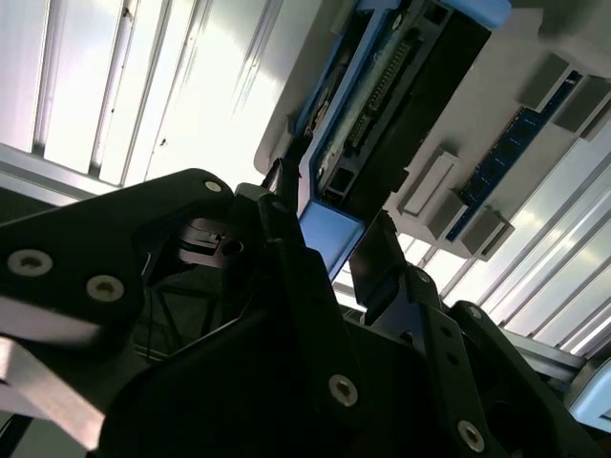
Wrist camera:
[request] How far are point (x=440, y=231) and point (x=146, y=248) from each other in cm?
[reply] about 25.1 centimeters
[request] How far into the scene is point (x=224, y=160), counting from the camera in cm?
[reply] about 28.6 centimeters
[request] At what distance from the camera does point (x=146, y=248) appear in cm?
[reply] about 8.3 centimeters
